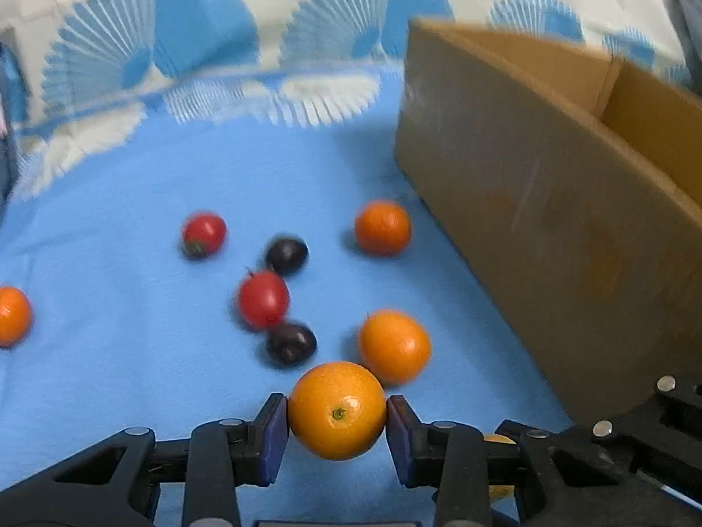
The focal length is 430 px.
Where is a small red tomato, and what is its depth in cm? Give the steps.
Location: (263, 299)
Opposite edges: (237, 306), (288, 294)
Span in pixels = √((288 - 237)² + (306 - 294)²) = 52 px
Physical span ≈ 3.1 cm
Distance from the camera = focal length · physical span / span in pixels = 430 · 3.1 / 52 = 25.6 cm
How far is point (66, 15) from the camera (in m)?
0.333
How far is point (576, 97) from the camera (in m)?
0.389
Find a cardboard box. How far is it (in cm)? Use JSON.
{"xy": [625, 228], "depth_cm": 15.9}
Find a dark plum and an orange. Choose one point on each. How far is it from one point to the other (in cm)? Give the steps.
Dark plum: at (292, 343), depth ≈ 22.4 cm
Orange: at (337, 406), depth ≈ 13.6 cm
Difference across the image ≈ 2.7 cm
Depth difference = 22.4 - 13.6 = 8.8 cm
Distance = √(difference across the image² + depth difference²) = √(2.7² + 8.8²) = 9.2 cm
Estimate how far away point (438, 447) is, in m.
0.100
